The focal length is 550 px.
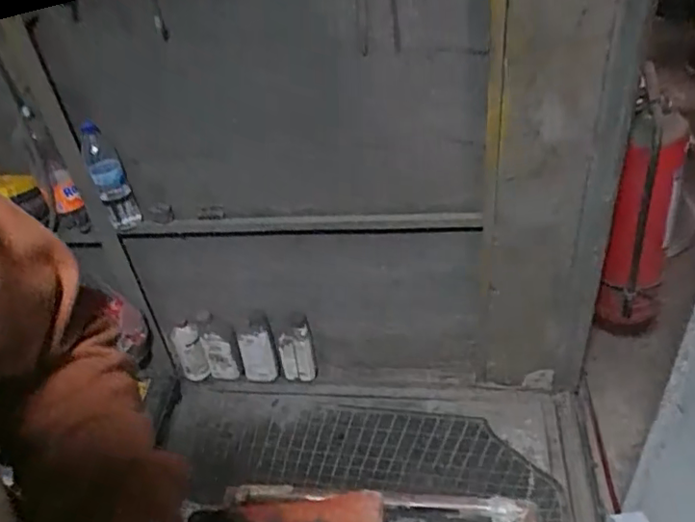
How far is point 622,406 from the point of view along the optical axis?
1471 mm

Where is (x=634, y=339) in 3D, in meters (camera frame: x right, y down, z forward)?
(0.822, 0.225, 1.589)

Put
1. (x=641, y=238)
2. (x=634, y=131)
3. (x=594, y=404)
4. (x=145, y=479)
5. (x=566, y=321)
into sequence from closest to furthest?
(x=145, y=479), (x=634, y=131), (x=641, y=238), (x=566, y=321), (x=594, y=404)

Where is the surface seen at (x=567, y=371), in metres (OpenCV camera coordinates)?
(0.563, 0.282, 1.421)

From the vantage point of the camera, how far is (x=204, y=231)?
135.9cm

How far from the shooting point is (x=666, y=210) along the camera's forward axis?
121.0cm

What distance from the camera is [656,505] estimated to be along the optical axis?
78.6 centimetres

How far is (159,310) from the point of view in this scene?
1.50 metres

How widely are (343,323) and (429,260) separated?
0.942 ft

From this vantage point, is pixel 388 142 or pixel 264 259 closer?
pixel 388 142

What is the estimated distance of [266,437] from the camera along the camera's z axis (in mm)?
1534

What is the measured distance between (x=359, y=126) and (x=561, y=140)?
415 millimetres

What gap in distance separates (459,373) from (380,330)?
0.26m

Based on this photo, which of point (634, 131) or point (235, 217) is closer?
point (634, 131)

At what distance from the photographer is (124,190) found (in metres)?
1.31

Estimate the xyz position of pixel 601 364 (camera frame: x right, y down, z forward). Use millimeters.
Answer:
(708, 289, 1548)

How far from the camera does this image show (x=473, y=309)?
1.43m

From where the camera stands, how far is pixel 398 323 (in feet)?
4.75

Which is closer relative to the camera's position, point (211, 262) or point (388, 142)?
point (388, 142)

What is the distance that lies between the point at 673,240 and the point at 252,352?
1436 mm

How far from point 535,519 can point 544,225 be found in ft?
2.64

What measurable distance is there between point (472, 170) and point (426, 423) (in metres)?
0.67

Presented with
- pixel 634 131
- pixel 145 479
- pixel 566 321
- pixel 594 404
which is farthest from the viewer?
pixel 594 404
